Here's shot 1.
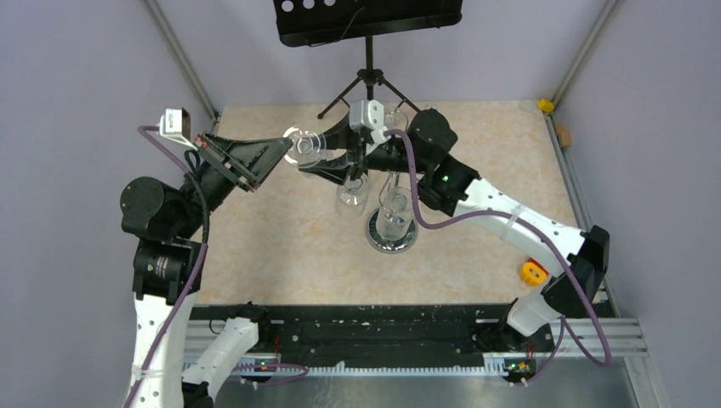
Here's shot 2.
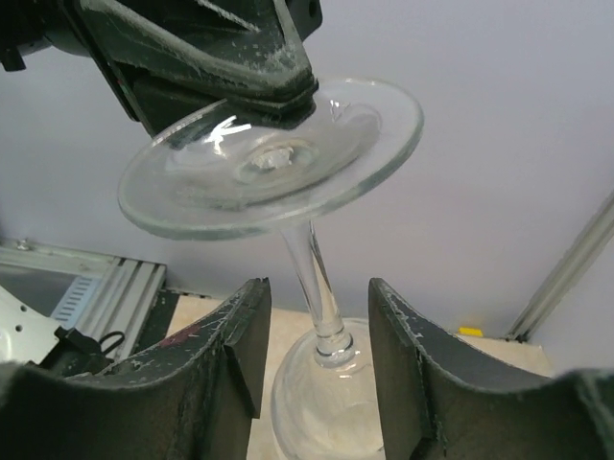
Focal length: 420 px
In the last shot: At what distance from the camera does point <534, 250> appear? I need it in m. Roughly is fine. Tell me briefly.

Roughly 0.73m from the viewpoint.

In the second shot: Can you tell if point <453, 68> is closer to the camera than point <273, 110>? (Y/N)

N

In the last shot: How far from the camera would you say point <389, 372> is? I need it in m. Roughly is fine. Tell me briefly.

Roughly 0.09m.

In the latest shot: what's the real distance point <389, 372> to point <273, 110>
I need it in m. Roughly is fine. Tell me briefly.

Somewhere around 0.07m.

